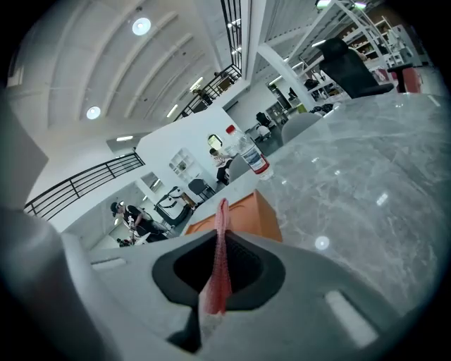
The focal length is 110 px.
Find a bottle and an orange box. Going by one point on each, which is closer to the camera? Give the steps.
Bottle: pixel (246, 148), depth ≈ 33.6 cm
Orange box: pixel (251, 214), depth ≈ 18.2 cm
Depths: 18.2 < 33.6
Answer: orange box
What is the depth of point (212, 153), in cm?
284.0
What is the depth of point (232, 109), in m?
4.34
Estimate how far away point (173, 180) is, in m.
3.92
